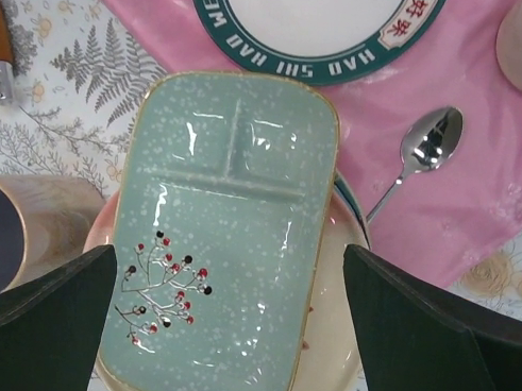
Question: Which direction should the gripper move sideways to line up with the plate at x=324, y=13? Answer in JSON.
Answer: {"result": "right"}

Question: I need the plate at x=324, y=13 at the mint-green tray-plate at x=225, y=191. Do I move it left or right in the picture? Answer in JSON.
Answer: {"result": "left"}

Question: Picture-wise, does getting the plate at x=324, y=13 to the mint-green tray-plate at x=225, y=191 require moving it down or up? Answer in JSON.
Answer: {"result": "down"}

